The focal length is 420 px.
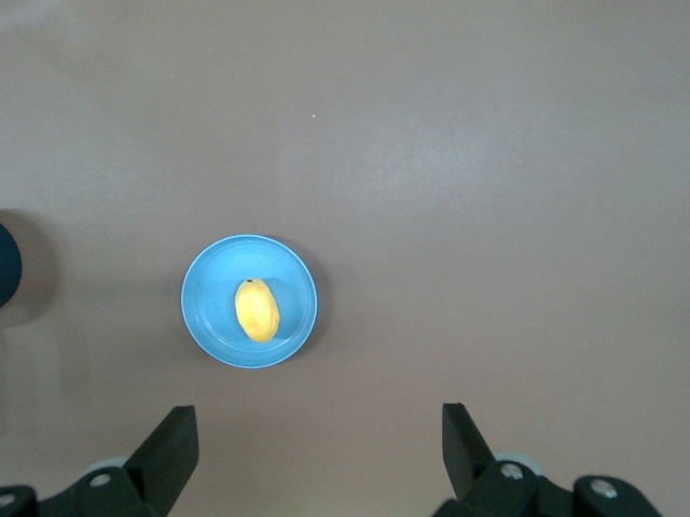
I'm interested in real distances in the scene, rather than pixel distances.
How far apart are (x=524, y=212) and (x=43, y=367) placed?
0.76 m

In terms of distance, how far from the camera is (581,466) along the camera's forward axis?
2.107 feet

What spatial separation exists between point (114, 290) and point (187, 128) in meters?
0.26

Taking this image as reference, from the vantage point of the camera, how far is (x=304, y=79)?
583 mm

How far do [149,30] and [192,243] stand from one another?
0.996 feet

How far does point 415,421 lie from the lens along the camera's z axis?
0.64 metres

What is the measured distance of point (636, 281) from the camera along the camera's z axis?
23.92 inches

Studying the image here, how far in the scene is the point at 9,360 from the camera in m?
0.64

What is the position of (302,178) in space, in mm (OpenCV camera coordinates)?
(-65, -118, 599)

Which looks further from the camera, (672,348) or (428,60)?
(672,348)

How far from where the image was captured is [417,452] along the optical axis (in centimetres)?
64.4

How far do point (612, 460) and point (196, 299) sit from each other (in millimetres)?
681

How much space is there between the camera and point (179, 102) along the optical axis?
58.9 cm

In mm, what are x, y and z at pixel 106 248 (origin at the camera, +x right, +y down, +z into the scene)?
(-359, -18, 616)

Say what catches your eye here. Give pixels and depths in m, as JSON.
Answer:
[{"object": "potato", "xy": [258, 310], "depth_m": 0.557}]

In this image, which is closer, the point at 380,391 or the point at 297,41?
the point at 297,41

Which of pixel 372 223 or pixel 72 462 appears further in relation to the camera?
pixel 72 462

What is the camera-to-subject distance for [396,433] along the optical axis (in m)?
0.64
